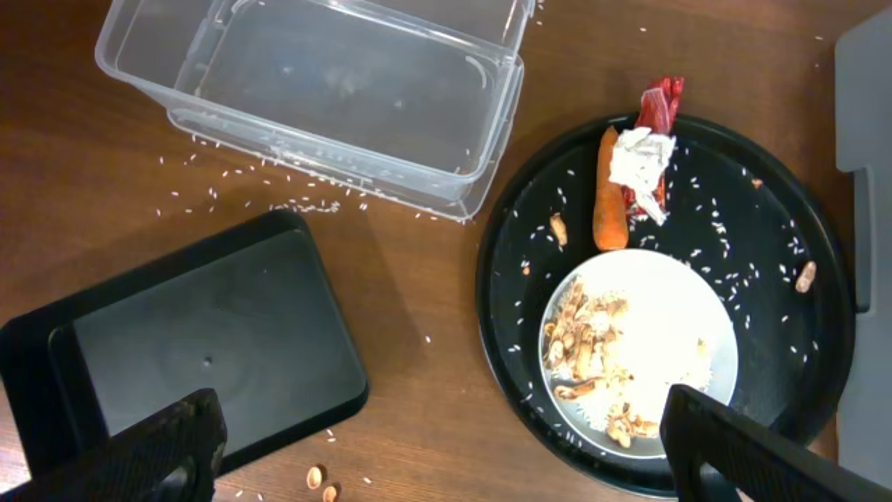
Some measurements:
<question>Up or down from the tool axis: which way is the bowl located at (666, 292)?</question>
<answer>Down</answer>
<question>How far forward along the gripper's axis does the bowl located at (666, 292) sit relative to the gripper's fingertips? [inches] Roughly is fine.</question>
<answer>Approx. 12 inches</answer>
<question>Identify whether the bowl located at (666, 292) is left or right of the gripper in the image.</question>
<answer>Right</answer>
